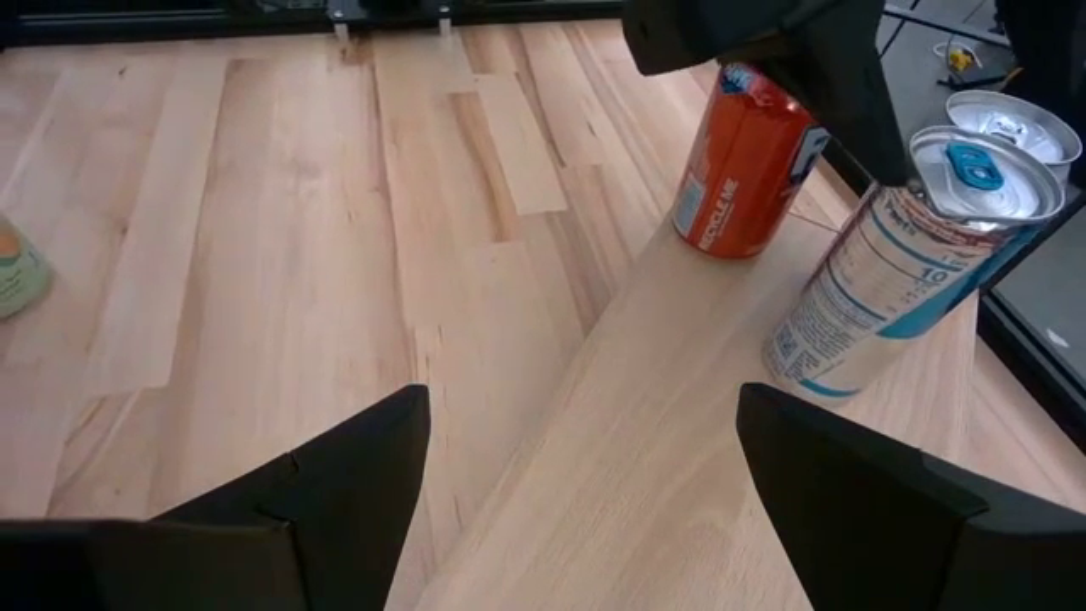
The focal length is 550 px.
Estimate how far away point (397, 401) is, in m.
0.096
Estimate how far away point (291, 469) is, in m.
0.069
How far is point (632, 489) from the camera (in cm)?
25.3
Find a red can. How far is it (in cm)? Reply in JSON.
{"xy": [759, 143], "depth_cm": 27.5}
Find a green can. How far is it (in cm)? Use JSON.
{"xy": [24, 269], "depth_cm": 33.5}
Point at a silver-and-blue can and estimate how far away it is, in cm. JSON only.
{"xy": [937, 229], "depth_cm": 19.8}
